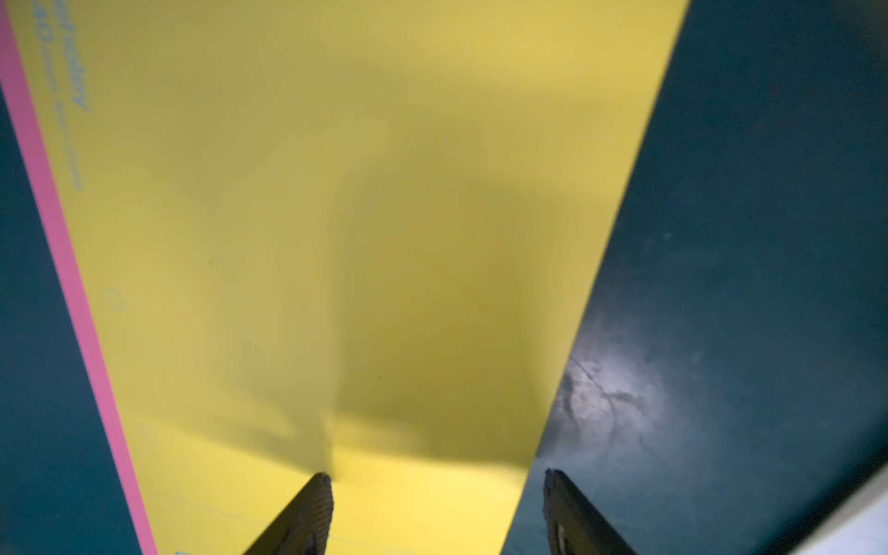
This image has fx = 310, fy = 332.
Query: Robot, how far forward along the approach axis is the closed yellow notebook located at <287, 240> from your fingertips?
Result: Something like 2.1 centimeters.
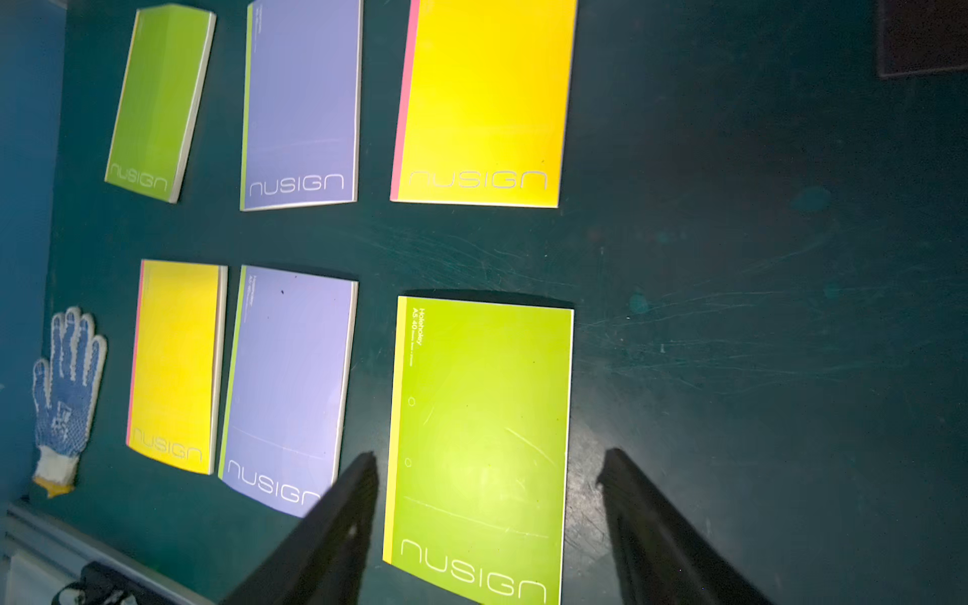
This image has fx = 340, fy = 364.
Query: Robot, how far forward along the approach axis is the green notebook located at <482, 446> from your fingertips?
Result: Something like 12.9 centimeters.
